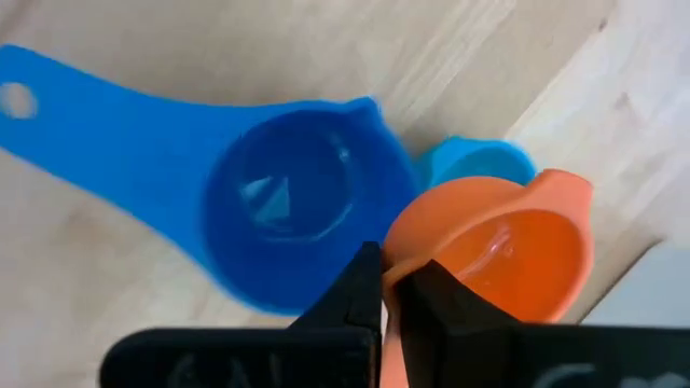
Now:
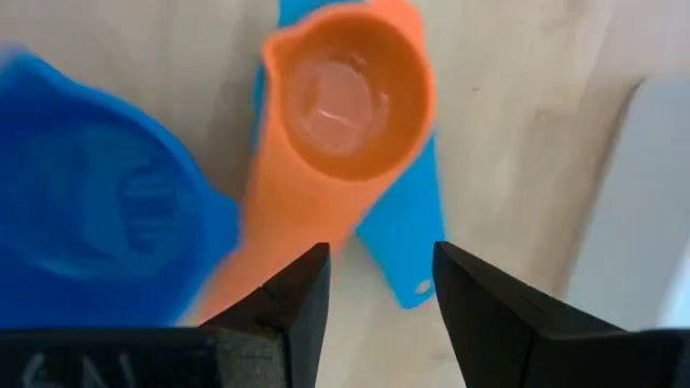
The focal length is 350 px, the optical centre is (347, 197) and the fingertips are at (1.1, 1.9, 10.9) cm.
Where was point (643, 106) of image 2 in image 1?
[653, 261]
